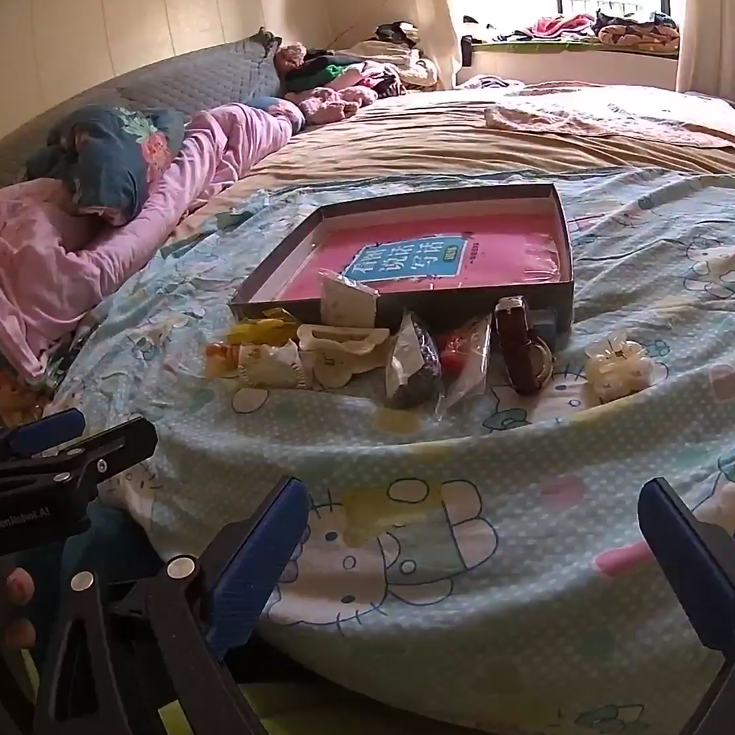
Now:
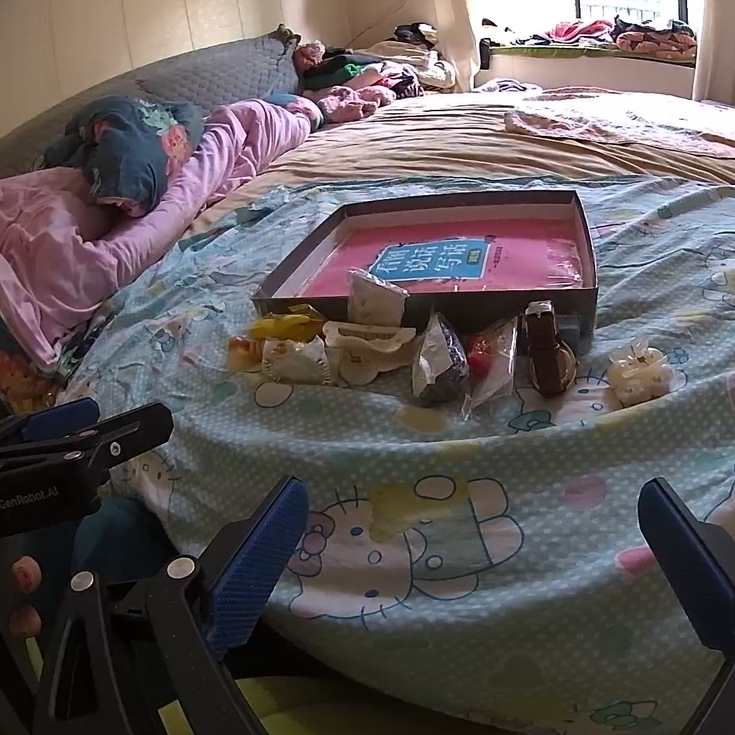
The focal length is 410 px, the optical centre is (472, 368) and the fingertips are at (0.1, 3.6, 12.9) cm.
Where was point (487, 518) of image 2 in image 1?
[461, 521]
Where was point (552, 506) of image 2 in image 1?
[527, 508]
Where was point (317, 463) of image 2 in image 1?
[290, 468]
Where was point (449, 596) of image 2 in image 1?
[424, 601]
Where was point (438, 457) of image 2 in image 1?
[409, 460]
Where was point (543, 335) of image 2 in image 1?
[514, 331]
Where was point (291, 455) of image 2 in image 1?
[266, 461]
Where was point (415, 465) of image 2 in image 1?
[386, 468]
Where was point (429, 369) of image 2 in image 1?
[401, 369]
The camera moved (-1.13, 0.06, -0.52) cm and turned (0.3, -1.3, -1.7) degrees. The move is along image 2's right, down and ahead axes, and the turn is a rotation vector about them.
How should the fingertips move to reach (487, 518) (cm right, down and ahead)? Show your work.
Same point in image 1: (461, 521)
Lens distortion: too large to triangulate
Estimated depth ≈ 20.4 cm
Right of the camera ≈ 0.8 cm
Down from the camera ≈ 7.9 cm
From the fingertips = (right, down, depth) − fingertips = (0.8, 7.9, 20.4) − (0.1, 3.6, 12.9) = (0.7, 4.3, 7.5) cm
Between the fingers? no
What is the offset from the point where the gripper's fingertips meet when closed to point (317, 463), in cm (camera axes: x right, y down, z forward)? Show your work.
Same point in image 1: (290, 468)
Lens distortion: too large to triangulate
Estimated depth ≈ 23.0 cm
Right of the camera ≈ -9.4 cm
Down from the camera ≈ 5.7 cm
From the fingertips = (right, down, depth) − fingertips = (-9.4, 5.7, 23.0) − (0.1, 3.6, 12.9) = (-9.5, 2.1, 10.1) cm
Between the fingers? no
